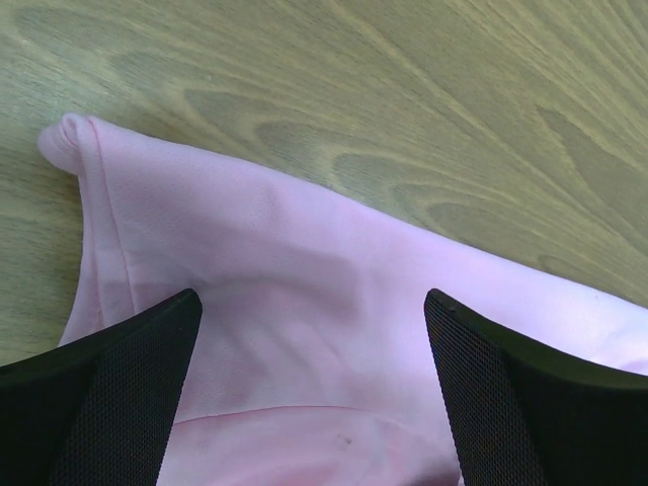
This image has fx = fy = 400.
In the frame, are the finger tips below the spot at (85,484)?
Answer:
No.
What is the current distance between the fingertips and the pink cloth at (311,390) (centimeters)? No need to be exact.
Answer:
Approx. 5 centimeters.
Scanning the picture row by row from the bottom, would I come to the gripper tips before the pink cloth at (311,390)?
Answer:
No.
